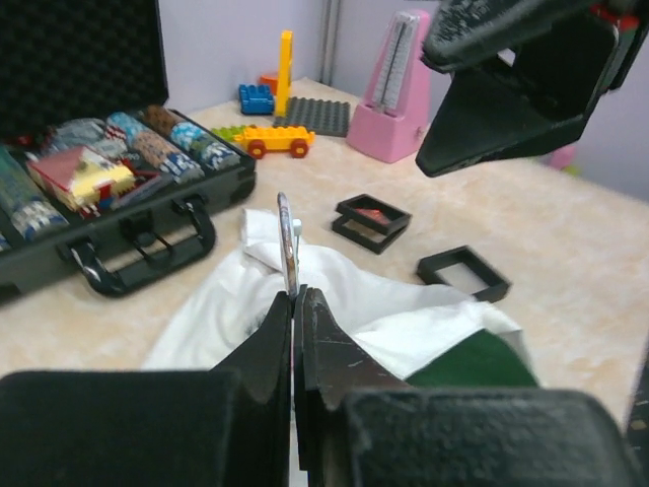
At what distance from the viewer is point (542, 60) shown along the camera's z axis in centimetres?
20.5

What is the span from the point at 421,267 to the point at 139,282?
285 mm

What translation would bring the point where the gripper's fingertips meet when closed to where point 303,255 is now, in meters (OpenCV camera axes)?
(-0.014, -0.008, 0.295)

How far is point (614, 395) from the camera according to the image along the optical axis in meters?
0.386

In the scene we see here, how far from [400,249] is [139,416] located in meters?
0.492

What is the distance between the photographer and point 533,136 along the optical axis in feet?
0.647

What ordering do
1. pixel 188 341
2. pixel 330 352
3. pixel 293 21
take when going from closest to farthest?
1. pixel 330 352
2. pixel 188 341
3. pixel 293 21

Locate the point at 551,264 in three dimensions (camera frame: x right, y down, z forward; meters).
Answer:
(0.261, 0.024, 0.520)

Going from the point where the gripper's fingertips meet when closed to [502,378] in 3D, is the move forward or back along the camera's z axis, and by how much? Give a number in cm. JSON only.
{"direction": "forward", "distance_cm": 9.5}

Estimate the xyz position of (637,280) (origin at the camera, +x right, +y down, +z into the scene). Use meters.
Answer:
(0.355, 0.042, 0.514)

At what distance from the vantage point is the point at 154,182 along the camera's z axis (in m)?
0.459

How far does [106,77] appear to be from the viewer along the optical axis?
21.41 inches

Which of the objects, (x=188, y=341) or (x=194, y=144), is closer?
(x=188, y=341)

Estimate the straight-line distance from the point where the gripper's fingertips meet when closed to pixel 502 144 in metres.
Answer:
0.115

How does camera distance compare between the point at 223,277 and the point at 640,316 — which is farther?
the point at 640,316

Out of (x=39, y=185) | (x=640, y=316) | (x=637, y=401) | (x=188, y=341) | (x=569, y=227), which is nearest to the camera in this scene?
(x=188, y=341)

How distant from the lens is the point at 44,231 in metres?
0.384

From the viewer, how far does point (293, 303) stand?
0.132m

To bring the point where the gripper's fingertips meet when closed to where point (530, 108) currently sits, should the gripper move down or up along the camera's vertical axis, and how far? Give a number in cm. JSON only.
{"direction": "up", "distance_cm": 8.1}

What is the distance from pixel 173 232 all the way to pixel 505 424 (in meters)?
0.479

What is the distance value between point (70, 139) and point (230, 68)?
1.183ft

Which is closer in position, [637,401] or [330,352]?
[330,352]

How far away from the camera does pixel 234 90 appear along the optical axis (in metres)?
0.804

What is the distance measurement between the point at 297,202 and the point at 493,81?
0.372 metres

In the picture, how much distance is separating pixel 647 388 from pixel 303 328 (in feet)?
1.404

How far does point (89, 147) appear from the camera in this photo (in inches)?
19.24

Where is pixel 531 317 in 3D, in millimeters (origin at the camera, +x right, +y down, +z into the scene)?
(207, 74, 450)
